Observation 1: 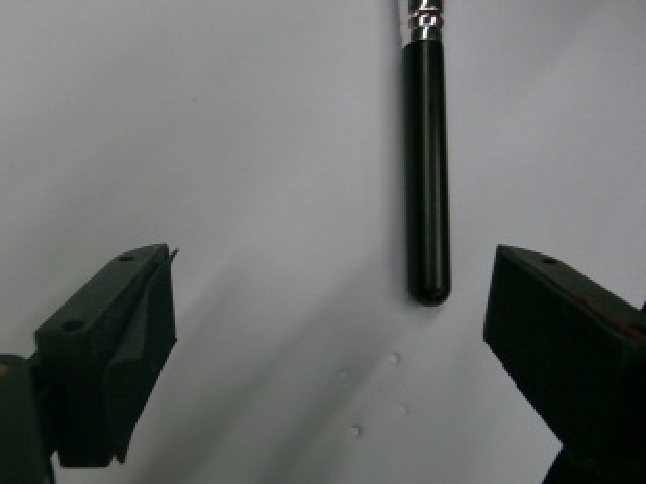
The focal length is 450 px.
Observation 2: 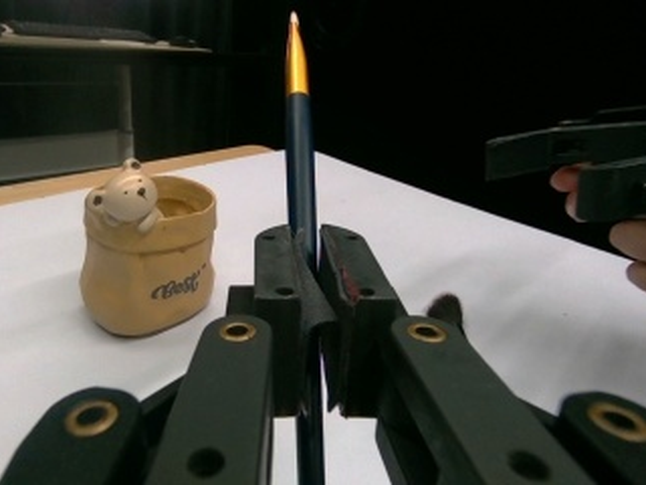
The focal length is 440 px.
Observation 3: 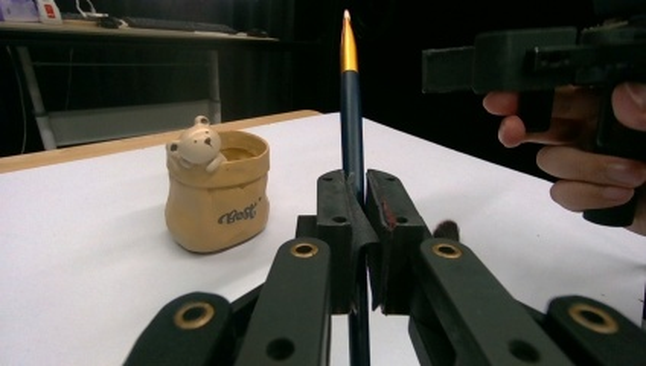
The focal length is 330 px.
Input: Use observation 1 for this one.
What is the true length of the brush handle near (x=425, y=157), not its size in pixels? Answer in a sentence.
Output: I'd put the brush handle near (x=425, y=157) at 75 mm.
